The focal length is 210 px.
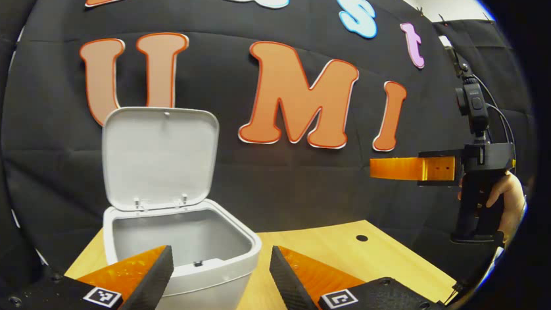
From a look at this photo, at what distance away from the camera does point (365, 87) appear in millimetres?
672

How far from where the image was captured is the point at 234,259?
0.245 m

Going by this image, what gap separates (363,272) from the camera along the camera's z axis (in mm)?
567

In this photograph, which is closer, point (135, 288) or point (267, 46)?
point (135, 288)

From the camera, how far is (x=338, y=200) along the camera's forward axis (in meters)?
0.810

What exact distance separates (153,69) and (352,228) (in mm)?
1005

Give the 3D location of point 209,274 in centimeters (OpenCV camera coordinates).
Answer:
(-7.1, 17.0, 21.4)

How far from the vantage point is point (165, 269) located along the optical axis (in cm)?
11.1

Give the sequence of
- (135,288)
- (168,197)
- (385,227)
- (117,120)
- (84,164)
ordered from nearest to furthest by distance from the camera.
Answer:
(135,288), (117,120), (168,197), (84,164), (385,227)

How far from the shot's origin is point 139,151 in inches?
11.46

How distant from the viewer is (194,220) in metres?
0.410

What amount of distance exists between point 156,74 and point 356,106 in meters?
0.625

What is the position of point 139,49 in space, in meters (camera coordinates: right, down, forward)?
(-0.316, -0.305, 0.380)

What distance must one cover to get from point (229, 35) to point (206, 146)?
0.356 metres

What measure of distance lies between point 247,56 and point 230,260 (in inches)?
20.69

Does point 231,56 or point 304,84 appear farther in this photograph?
point 304,84

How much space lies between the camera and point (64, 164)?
387 millimetres

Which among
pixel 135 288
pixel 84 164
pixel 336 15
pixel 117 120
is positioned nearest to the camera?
pixel 135 288

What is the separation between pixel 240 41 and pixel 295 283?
583mm

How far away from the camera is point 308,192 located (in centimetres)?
73.5

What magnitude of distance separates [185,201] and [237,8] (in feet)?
1.930

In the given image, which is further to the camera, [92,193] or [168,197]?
[92,193]

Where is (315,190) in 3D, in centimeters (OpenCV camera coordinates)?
(15.0, 14.3, 74.5)
